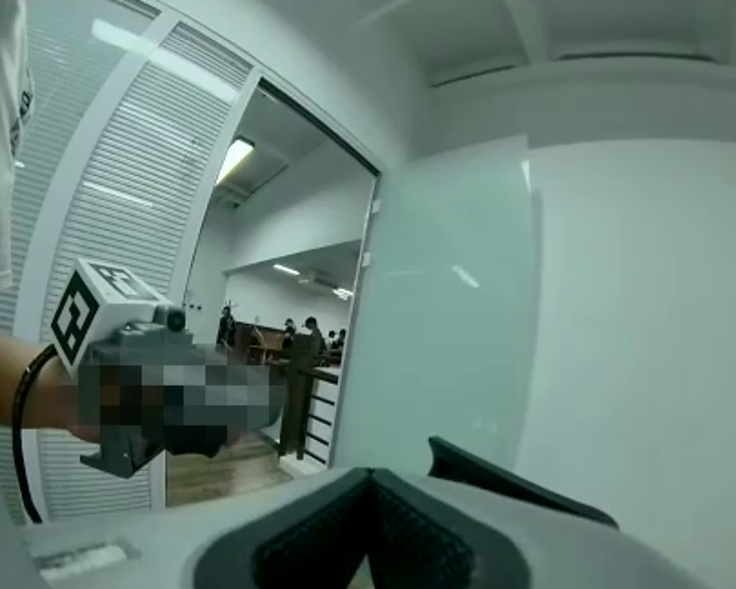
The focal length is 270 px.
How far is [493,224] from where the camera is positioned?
53.73 inches

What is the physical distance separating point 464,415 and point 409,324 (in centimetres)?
56.6

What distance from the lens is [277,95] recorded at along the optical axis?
4.391 ft

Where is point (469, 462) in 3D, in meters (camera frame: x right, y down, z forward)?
(0.146, 0.236, 0.331)

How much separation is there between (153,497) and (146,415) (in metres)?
1.200

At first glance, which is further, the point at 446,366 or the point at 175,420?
the point at 446,366

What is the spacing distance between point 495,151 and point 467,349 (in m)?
1.149

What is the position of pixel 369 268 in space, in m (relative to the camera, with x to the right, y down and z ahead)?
(0.012, -0.172, 1.779)

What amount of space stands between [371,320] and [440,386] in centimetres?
58.1

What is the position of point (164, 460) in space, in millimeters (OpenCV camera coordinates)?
(-833, 646, 836)

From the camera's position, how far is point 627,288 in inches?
42.74

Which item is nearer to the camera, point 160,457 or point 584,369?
point 160,457

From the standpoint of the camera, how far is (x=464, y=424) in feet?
3.920

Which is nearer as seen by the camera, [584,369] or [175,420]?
[175,420]

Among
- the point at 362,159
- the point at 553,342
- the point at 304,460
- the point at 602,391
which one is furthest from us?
the point at 304,460

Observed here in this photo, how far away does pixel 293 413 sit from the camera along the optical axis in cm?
252.6

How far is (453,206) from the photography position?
1527 mm

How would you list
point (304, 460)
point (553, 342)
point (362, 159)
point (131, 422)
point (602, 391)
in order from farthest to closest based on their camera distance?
point (304, 460) → point (362, 159) → point (553, 342) → point (602, 391) → point (131, 422)

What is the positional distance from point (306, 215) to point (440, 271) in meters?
2.414

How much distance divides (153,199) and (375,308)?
1.259 meters

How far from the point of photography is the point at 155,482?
800 mm

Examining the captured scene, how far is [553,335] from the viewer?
1269 mm

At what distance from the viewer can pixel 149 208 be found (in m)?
0.900
